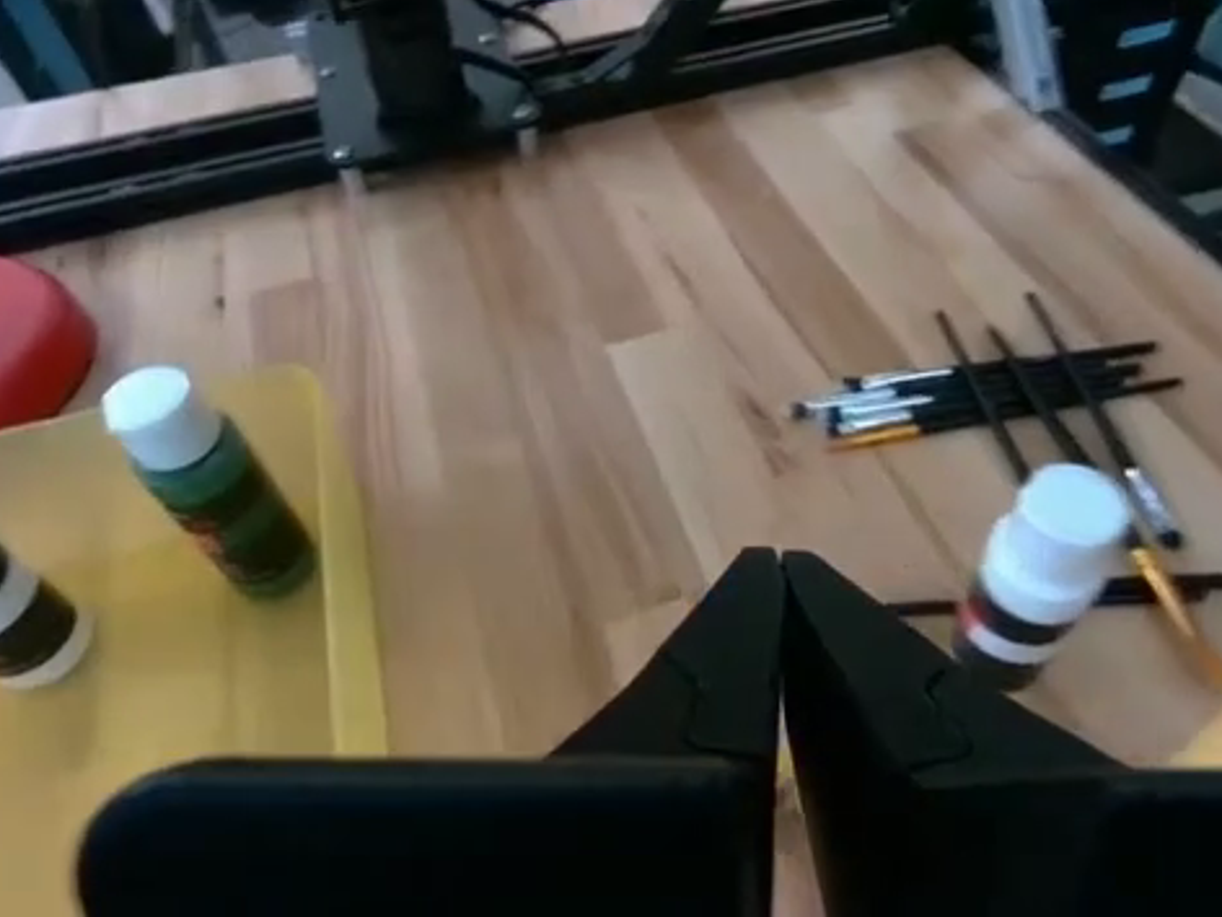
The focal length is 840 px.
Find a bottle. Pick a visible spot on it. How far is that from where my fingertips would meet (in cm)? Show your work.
Where the fingertips would meet: pixel (785, 605), depth ≈ 11.0 cm
Bottle: pixel (1049, 550), depth ≈ 22.4 cm
Forward = object depth − fingertip depth = 22.4 − 11.0 = 11.4 cm
Right of the fingertips ≈ 8.2 cm
Down from the fingertips ≈ 0.5 cm
Straight-line distance = √(forward² + right² + down²) = √(11.4² + 8.2² + 0.5²) = 14.1 cm
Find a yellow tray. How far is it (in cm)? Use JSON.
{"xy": [216, 674], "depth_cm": 30.7}
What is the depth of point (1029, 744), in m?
0.060
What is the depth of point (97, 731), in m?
0.295
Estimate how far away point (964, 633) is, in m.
0.276
